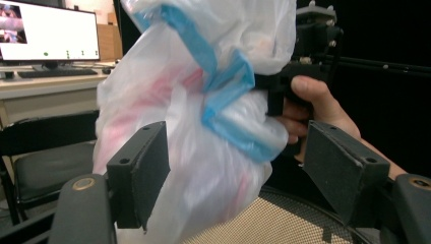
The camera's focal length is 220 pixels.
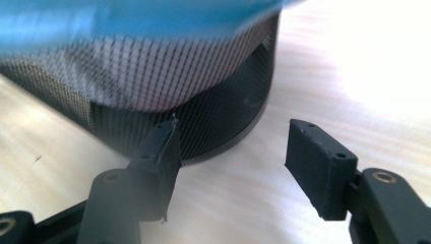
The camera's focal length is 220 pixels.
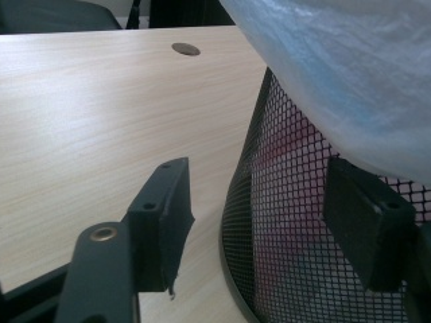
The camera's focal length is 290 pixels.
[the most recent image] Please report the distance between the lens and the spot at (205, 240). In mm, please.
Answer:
241
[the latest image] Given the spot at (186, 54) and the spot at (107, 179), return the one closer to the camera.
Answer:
spot at (107, 179)
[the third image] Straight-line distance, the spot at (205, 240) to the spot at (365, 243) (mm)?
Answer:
180
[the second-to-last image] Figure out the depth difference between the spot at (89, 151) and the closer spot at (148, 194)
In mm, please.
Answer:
153
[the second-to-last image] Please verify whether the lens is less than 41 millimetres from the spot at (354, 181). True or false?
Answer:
false
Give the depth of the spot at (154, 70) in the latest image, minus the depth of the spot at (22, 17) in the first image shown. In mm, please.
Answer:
-918
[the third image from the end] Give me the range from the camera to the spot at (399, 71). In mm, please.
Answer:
889
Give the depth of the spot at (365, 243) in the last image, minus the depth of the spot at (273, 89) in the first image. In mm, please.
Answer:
-136
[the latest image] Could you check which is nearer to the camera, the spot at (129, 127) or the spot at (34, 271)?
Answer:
spot at (34, 271)
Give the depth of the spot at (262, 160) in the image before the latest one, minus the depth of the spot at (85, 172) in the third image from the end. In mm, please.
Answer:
-877
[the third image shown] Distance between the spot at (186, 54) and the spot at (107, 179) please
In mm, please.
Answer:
301
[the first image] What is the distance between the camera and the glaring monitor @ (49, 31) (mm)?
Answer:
1460
